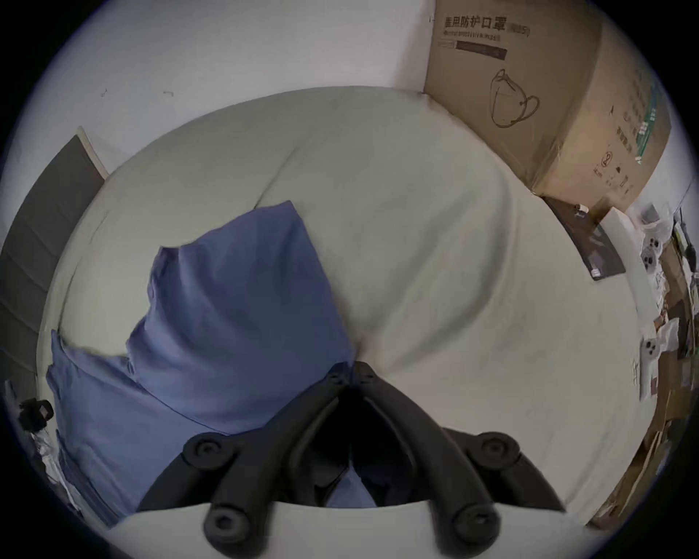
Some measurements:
Input: nearer the camera? point (508, 222) or point (286, 324)
Output: point (286, 324)
Input: Check which of point (344, 304) and point (428, 174) is farther from the camera.
Output: point (428, 174)
Input: the depth at point (266, 297)?
Output: 14.3 cm
